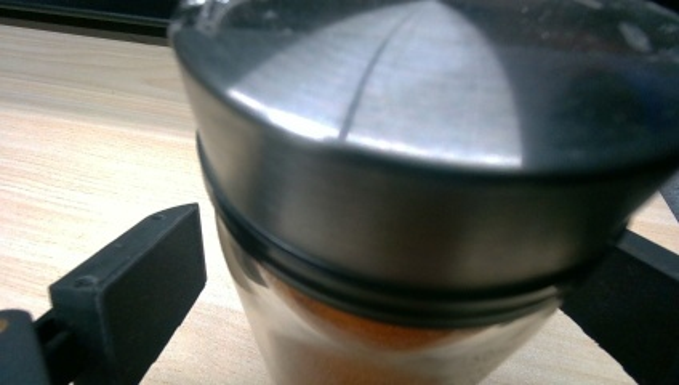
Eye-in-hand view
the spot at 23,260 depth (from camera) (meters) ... 0.208
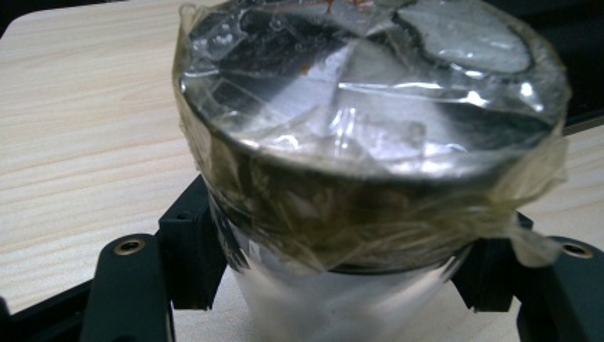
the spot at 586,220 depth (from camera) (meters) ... 0.161
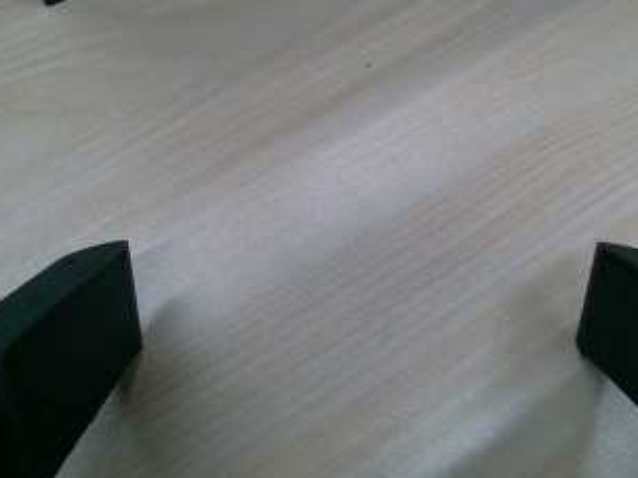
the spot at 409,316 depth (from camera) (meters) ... 0.137
